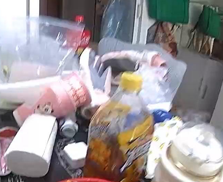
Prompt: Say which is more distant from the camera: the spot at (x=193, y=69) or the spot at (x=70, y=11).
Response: spot at (x=70, y=11)

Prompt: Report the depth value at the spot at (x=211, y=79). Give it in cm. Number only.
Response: 190

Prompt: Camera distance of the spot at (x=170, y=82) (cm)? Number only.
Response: 58

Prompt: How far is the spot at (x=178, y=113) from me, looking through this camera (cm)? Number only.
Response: 188

